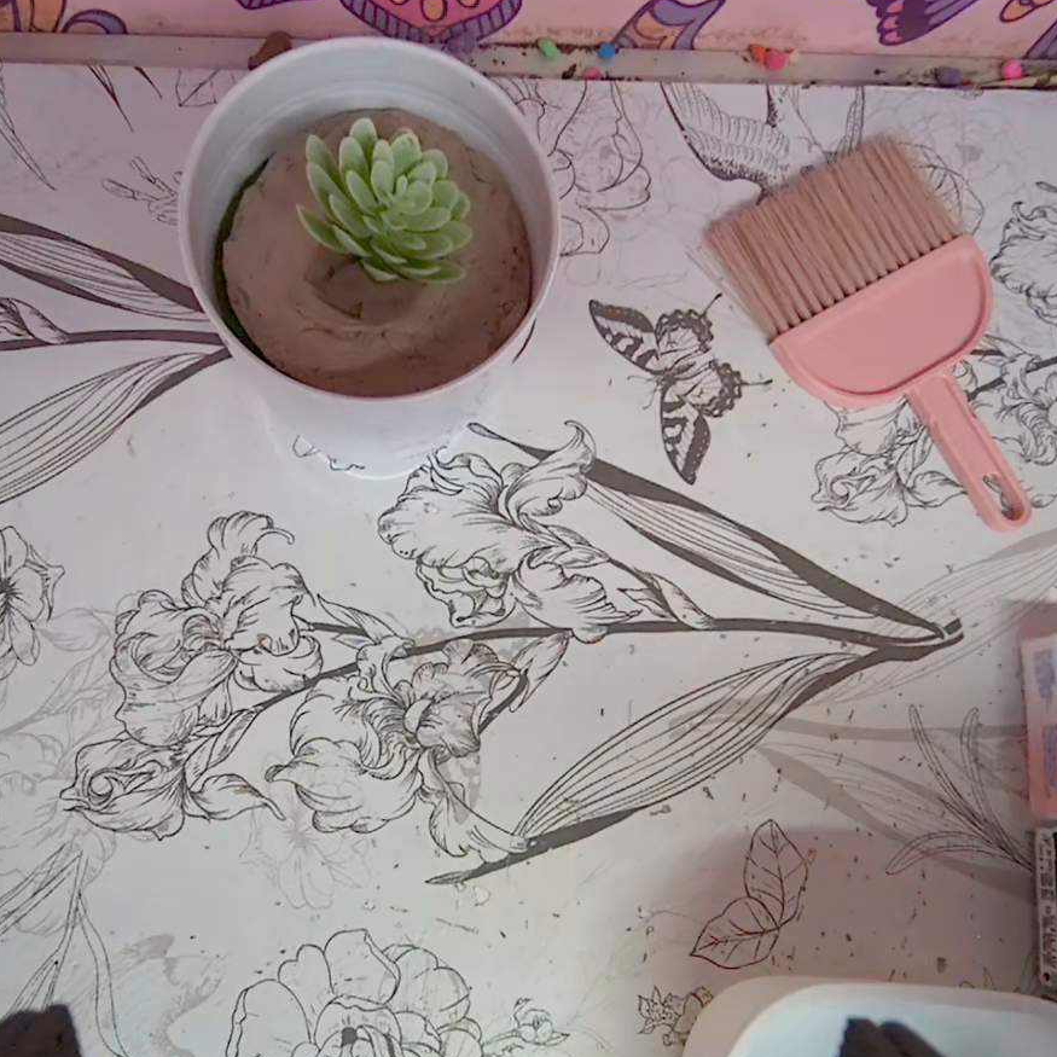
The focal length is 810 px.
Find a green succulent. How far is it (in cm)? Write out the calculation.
Location: (390, 216)
Endpoints: (314, 192), (468, 211)
Size in pixels = sqrt((468 - 314)**2 + (211 - 192)**2) = 155 px
Physical size ~ 5.2 cm
Distance from the camera = focal length * physical size / size in pixels = 810 * 5.2 / 155 = 27.2 cm
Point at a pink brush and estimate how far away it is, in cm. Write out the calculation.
Location: (849, 257)
Endpoints: (802, 175), (1012, 528)
Size in pixels = sqrt((1012 - 802)**2 + (528 - 175)**2) = 411 px
Physical size ~ 19.6 cm
Distance from the camera = focal length * physical size / size in pixels = 810 * 19.6 / 411 = 38.6 cm
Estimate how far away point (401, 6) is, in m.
0.424
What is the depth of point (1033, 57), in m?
0.464
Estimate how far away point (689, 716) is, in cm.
37.0
